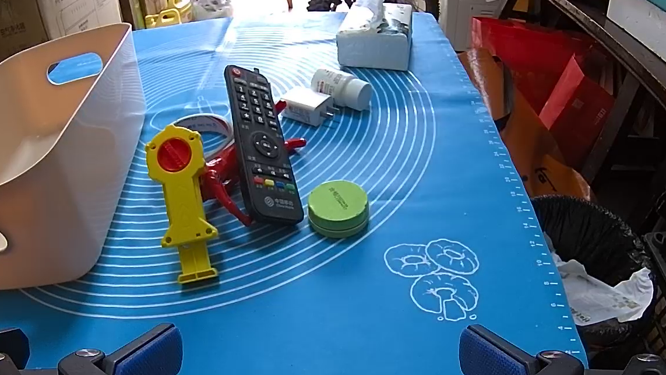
Across, is the green round tin bigger than 20mm? (yes/no)
=> yes
Between the black bag and the black remote, which is nearer the lens?
=> the black remote
Given the red clip and the white charger, return the one closer to the camera.
=> the red clip
Range to the empty beige bin? A rough figure will do.
=> 417mm
Is the blue mat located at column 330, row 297 or is the white bottle the farther one from the camera?
=> the white bottle
